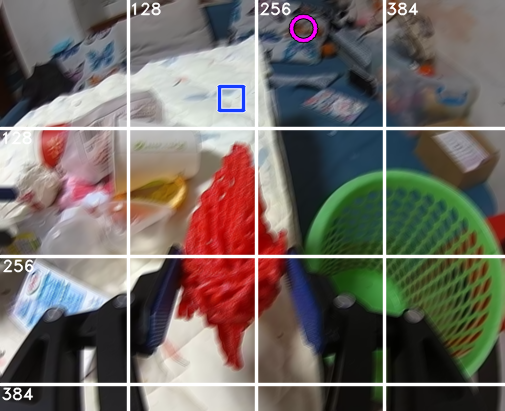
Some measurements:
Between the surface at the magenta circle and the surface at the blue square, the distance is 48.3 in.
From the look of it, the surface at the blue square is 13.9 in from the camera.
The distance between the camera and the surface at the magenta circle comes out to 45.5 in.
